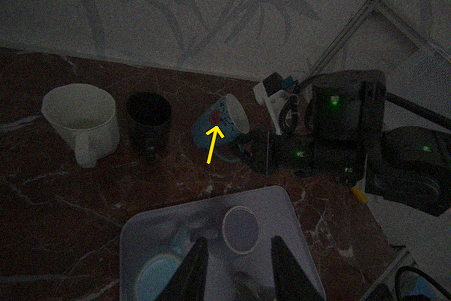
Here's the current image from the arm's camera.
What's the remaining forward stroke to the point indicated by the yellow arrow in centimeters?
23.0

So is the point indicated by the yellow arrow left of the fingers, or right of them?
left

